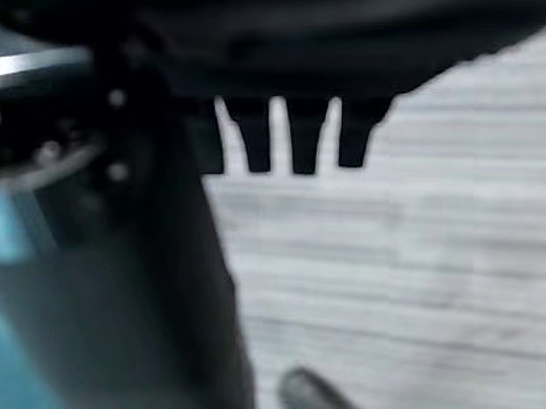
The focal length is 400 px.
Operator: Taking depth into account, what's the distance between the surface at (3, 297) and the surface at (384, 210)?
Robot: Around 63.9 centimeters, point to point.
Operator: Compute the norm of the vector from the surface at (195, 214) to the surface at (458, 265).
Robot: It's about 65.1 centimeters.
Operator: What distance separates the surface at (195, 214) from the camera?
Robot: It's 7.6 centimeters away.
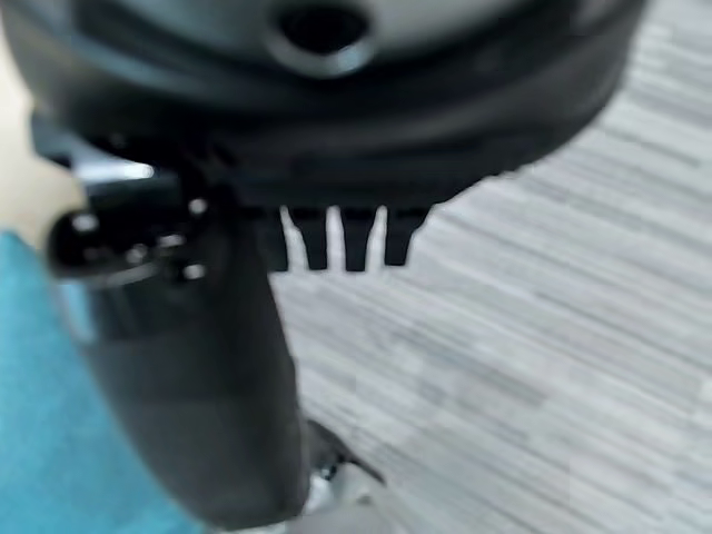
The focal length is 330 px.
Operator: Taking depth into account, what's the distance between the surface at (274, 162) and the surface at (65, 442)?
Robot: Around 40.2 centimeters, point to point.
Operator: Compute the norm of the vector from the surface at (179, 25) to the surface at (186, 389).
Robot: It's about 6.3 centimeters.
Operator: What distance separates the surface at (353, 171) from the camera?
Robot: It's 6.4 centimeters away.
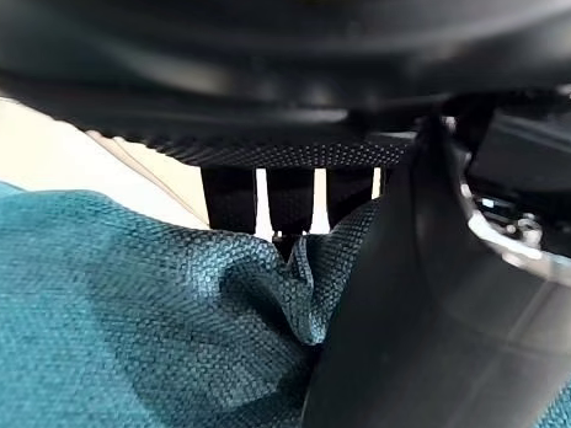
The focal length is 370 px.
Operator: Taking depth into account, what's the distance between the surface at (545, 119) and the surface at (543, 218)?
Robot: Around 1.7 centimeters, point to point.
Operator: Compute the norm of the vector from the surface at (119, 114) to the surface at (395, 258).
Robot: It's about 5.2 centimeters.
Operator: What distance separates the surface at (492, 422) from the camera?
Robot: It's 6.2 centimeters away.
